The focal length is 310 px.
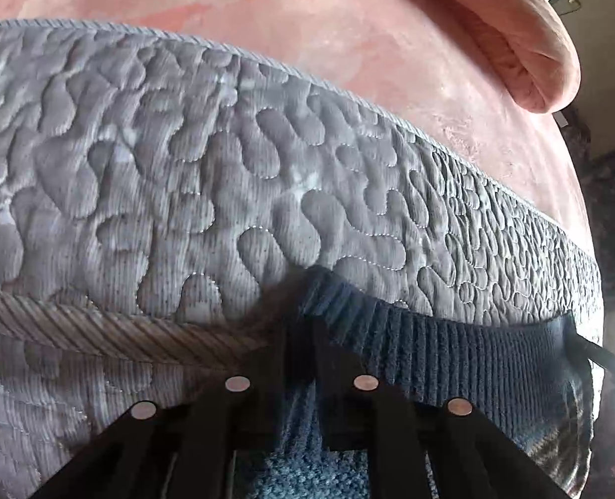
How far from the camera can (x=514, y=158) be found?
31.0cm

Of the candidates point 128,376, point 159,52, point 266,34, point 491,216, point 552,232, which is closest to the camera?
point 128,376

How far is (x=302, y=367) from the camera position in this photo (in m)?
0.118

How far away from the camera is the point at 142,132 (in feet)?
0.414

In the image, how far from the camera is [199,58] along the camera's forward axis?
147 mm

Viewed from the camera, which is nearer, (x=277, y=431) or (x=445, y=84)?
(x=277, y=431)

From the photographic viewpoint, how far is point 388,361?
0.475 ft

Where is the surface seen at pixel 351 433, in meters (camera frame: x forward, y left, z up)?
(0.065, -0.011, -0.045)

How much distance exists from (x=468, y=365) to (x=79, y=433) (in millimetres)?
219

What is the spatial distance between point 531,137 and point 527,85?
9.1cm

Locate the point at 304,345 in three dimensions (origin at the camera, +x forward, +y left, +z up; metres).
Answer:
(0.122, 0.001, -0.039)

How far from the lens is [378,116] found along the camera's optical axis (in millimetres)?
200

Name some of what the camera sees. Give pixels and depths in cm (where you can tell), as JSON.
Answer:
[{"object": "grey quilted mat", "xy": [197, 147], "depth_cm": 13.9}, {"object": "rolled pink blanket", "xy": [506, 17]}, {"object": "pink bedsheet", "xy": [297, 7], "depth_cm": 18.7}, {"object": "dark blue ribbed band", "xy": [446, 355]}]

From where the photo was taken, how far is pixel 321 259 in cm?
15.8

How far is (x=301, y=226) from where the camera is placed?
0.514 feet

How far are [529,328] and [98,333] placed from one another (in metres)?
0.320

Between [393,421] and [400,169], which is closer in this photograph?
[393,421]

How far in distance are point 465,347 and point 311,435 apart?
0.118 metres
